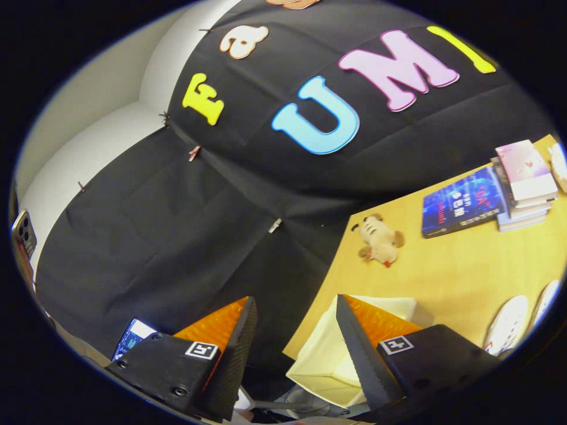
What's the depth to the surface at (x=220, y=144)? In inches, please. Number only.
42.2
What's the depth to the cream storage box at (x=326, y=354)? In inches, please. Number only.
12.5
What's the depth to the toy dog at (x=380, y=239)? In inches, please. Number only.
21.9
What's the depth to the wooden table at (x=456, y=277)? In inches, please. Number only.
11.4
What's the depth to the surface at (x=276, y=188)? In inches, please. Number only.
45.1
